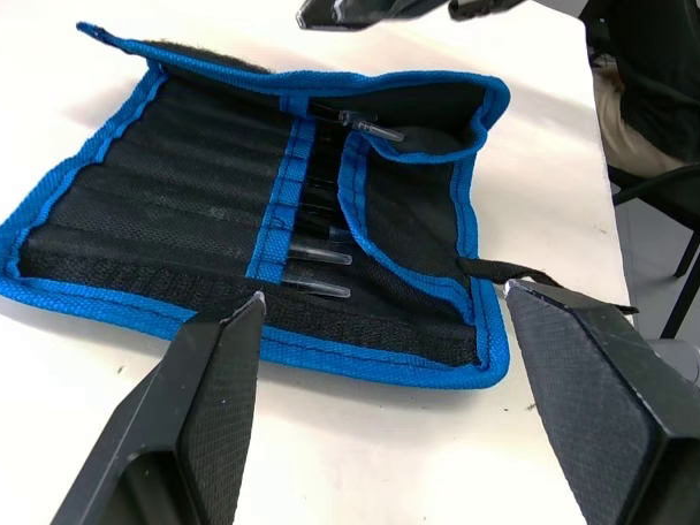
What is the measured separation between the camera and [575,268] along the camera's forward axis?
0.758 feet

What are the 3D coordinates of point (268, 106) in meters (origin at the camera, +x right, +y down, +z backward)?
(-0.040, -0.077, -0.222)

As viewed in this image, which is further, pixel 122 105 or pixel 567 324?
pixel 122 105

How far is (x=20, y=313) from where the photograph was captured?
0.13 metres

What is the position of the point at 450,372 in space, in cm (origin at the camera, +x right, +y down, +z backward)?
(3.6, 3.9, -16.1)

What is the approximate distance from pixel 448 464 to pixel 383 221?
9.8 cm

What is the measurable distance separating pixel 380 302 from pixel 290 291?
1.35 inches

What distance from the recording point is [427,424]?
0.497 feet

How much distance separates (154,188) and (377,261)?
0.09 meters

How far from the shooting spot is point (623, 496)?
0.06 m

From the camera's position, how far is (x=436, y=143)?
0.22 metres

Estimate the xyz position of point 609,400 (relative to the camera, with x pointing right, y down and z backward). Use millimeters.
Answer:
(38, 20, -66)

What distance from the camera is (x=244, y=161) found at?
7.92 inches

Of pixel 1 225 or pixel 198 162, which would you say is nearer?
pixel 1 225

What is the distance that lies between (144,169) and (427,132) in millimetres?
131

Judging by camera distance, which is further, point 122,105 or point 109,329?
point 122,105

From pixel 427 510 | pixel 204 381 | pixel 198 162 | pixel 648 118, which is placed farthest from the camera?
pixel 648 118

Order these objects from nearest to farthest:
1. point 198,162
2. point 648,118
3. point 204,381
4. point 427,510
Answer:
point 204,381
point 427,510
point 198,162
point 648,118

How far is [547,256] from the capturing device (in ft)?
0.75

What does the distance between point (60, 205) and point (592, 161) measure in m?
0.33

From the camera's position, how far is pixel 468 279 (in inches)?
7.60

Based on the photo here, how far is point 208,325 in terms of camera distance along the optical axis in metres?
0.08

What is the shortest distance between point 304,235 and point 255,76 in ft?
0.27
